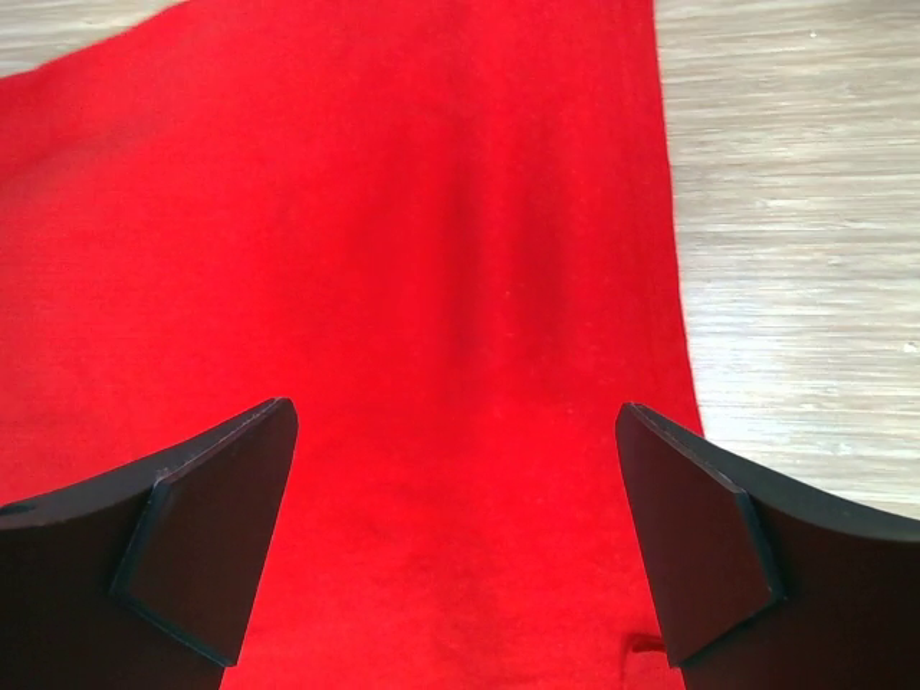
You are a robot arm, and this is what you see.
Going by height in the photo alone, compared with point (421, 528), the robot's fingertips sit higher.
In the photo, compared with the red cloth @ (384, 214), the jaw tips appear lower.
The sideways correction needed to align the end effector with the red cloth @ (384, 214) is 4 cm left.
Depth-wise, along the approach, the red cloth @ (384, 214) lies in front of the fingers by 16 cm.
